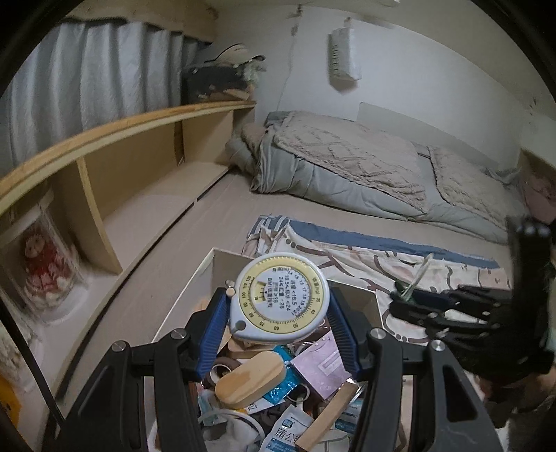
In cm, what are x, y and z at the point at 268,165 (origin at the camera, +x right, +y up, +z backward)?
(-2.5, 25.1, -70.9)

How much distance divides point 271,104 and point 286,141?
0.481m

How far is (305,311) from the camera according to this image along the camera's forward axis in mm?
103

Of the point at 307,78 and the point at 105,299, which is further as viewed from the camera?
the point at 307,78

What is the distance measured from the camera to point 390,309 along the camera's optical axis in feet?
0.569

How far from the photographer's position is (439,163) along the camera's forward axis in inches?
32.08

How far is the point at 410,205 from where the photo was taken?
0.731m

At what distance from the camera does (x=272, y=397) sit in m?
0.193

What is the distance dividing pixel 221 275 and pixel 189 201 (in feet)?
1.211

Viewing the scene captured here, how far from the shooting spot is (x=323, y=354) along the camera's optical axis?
234mm

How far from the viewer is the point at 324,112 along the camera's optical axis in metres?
0.979

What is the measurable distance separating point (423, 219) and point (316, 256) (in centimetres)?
60.8

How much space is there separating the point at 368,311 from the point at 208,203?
55.8 cm

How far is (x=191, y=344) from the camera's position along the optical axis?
2.92 inches

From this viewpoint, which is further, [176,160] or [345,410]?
[176,160]

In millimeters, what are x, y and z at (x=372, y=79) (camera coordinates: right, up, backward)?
(511, 836, -809)

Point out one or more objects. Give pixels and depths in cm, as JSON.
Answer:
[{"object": "beige mattress", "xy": [195, 250], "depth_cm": 48.1}, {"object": "round white BMI tape measure", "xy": [279, 297], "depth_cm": 10.8}, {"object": "blanket", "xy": [351, 257], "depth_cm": 50.1}, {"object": "rounded wooden block", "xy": [248, 379], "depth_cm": 19.3}, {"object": "open white storage box", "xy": [189, 292], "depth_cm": 25.0}, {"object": "pale pink card", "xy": [321, 364], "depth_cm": 22.3}]

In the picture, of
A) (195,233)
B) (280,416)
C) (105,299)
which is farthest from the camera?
(195,233)
